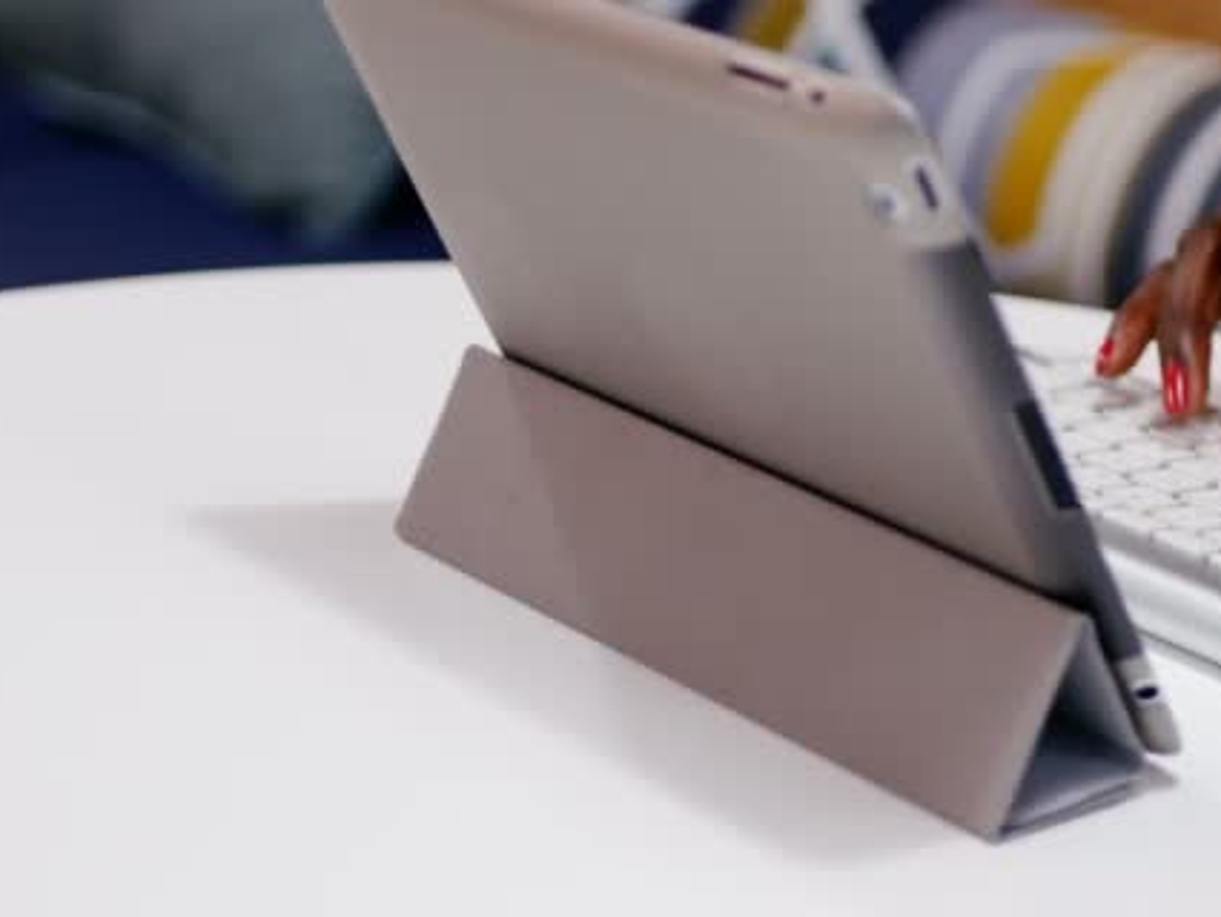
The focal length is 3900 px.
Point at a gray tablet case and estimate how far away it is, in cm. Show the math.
Position in the image: (772, 603)
Edges: (434, 437), (1133, 775)
Apparent span = √((1133 − 434)² + (775 − 437)²) = 776 px
Real span ≈ 19.0 cm
Distance from the camera = focal length × real span ÷ apparent span = 3900 × 19.0 ÷ 776 = 95.5 cm
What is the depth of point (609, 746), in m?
0.944
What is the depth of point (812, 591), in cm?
94.6
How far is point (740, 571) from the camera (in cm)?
96.3
